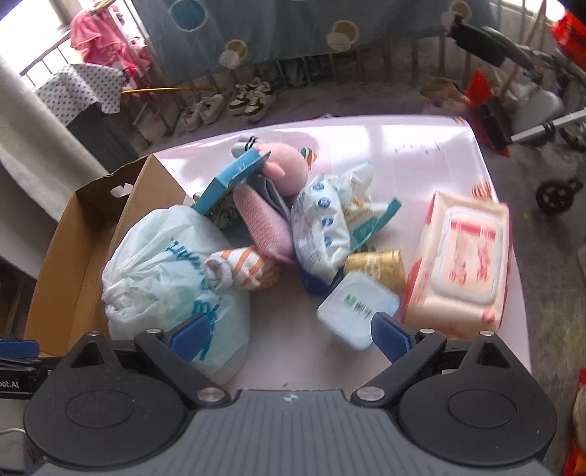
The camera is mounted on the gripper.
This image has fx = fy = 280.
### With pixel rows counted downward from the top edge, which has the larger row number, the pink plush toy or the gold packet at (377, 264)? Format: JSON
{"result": "the gold packet"}

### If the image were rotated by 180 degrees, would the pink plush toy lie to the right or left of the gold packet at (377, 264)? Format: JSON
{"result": "right"}

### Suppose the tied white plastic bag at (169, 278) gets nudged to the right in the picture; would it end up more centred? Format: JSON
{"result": "yes"}

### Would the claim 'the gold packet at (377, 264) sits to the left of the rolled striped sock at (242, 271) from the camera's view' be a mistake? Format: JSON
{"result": "yes"}

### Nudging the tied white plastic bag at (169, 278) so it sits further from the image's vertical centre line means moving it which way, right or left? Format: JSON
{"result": "left"}

